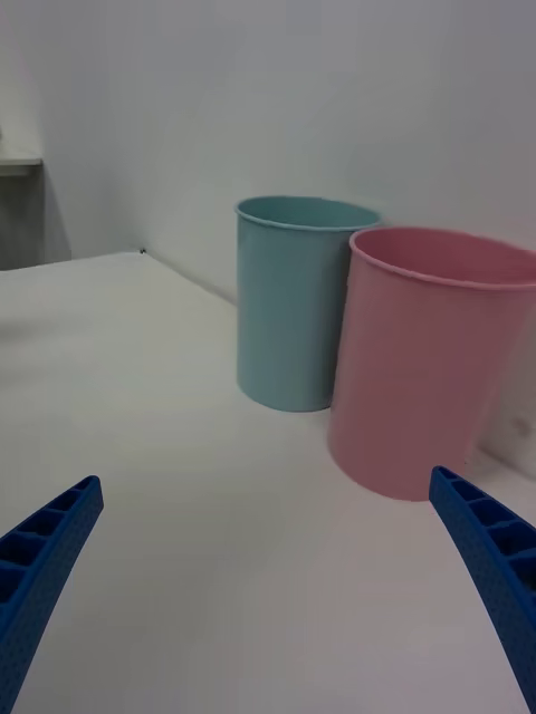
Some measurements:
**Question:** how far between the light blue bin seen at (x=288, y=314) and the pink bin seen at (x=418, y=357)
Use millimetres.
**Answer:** 159

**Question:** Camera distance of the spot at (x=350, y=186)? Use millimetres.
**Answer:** 537

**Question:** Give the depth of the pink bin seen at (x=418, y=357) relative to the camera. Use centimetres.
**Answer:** 34.6

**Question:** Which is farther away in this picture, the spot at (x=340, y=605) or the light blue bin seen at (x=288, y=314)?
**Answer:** light blue bin seen at (x=288, y=314)

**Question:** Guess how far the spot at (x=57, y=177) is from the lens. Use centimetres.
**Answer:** 142.7

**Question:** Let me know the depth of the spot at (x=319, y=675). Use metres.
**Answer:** 0.285

